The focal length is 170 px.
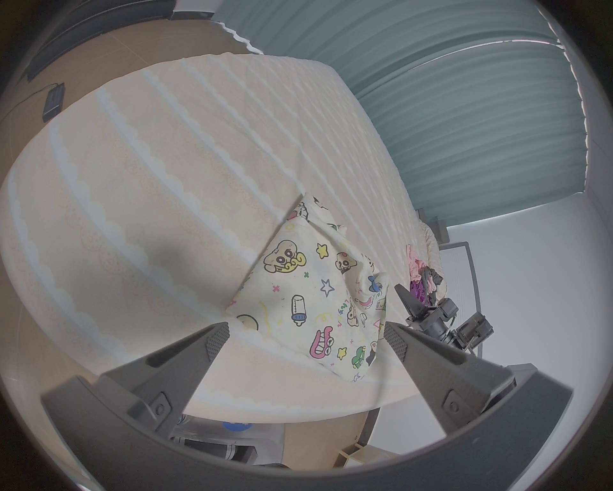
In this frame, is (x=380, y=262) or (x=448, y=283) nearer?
(x=380, y=262)

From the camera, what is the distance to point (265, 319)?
165 millimetres

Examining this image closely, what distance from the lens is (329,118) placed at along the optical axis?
44.3 centimetres

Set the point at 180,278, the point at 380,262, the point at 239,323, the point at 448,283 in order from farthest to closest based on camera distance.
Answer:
the point at 448,283 → the point at 380,262 → the point at 239,323 → the point at 180,278

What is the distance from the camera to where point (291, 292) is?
0.598 feet

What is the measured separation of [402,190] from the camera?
1062 millimetres

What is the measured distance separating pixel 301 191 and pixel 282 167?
5.2 centimetres

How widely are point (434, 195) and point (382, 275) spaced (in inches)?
71.57

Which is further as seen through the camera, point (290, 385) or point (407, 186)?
point (407, 186)

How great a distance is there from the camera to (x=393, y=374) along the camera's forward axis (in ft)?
1.422

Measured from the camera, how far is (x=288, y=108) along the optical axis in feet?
0.999

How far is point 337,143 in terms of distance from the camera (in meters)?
0.429

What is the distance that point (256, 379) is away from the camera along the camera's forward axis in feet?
0.511

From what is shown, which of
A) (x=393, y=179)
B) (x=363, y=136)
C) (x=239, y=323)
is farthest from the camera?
(x=393, y=179)

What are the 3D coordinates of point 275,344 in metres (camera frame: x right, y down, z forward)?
(-0.038, 0.121, 0.184)

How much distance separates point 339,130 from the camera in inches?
18.41

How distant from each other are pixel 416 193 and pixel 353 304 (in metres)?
1.837

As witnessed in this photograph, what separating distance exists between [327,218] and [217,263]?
164 mm

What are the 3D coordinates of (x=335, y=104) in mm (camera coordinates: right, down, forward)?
(115, -559, 524)

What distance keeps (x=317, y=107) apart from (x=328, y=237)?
43.7 cm

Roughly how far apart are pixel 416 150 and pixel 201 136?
5.587 ft

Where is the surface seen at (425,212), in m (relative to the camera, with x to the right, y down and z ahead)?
(1.441, -0.406, 1.714)

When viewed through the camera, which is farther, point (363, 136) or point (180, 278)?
point (363, 136)
